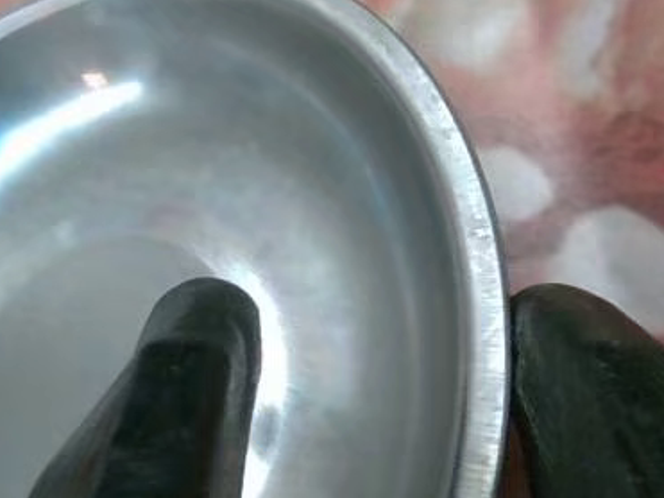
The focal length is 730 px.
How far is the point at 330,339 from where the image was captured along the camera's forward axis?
0.139 meters

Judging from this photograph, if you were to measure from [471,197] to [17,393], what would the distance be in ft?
0.398

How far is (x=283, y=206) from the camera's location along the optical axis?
0.151 m

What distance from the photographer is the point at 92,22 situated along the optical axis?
16.5 cm

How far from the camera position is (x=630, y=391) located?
0.068 metres

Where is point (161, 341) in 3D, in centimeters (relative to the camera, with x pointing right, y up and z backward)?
(-1.8, -1.0, -7.4)

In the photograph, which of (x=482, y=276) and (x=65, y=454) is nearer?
(x=65, y=454)

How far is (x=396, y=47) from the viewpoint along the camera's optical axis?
12.7 centimetres

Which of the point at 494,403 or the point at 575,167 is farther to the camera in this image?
the point at 575,167

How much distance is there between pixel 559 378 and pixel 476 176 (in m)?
0.041

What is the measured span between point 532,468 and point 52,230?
0.139 m

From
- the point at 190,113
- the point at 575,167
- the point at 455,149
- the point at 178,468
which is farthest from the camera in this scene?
the point at 190,113

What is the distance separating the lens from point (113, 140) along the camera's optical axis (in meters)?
0.177

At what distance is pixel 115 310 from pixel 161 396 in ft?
0.353

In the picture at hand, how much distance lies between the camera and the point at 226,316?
0.271ft

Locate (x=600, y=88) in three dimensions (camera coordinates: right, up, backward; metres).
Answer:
(0.052, 0.031, -0.145)

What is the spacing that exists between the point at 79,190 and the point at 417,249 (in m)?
0.097

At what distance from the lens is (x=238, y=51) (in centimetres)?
15.2

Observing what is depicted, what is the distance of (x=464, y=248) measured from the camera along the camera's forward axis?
104mm

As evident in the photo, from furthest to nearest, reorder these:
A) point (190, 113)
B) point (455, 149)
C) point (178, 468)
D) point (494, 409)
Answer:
1. point (190, 113)
2. point (455, 149)
3. point (494, 409)
4. point (178, 468)

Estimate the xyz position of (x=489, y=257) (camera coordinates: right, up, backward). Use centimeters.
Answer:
(2.2, -0.1, -10.3)

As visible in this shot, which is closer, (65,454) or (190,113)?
(65,454)
